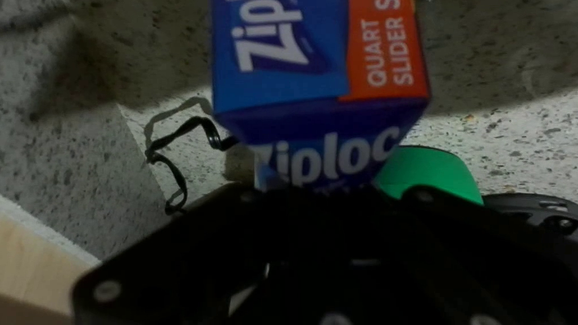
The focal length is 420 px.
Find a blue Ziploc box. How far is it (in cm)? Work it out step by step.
Location: (323, 95)
Edge pixels: (214, 53), (420, 51)
Apparent span = sqrt((420 - 214)**2 + (53 - 51)**2) = 206 px
Physical span ~ 4.7 cm
Distance = focal length * physical span / apparent span = 420 * 4.7 / 206 = 9.6 cm
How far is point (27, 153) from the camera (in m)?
0.212
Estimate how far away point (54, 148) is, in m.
0.236
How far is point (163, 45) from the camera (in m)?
0.242
